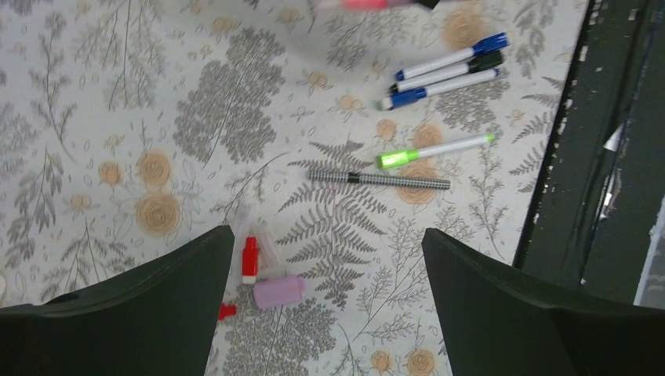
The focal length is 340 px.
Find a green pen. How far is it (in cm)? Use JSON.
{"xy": [391, 160], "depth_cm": 30.1}
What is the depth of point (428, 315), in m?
0.323
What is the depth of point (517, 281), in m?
0.087
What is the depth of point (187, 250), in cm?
11.2
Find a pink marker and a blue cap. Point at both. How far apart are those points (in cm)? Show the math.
Pink marker: at (277, 291), depth ≈ 29.4 cm
Blue cap: at (495, 42), depth ≈ 30.0 cm
Gap across the image ≈ 29.4 cm
Depth gap = 30.0 - 29.4 = 0.6 cm
Total distance = √(gap across the image² + depth gap²) = √(29.4² + 0.6²) = 29.4 cm
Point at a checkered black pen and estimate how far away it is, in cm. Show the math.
Position in the image: (324, 175)
Edges: (309, 174), (449, 185)
Apparent span = √((449 - 309)² + (185 - 174)²) = 140 px
Actual span ≈ 12.8 cm
Distance = focal length · actual span / apparent span = 340 · 12.8 / 140 = 31.1 cm
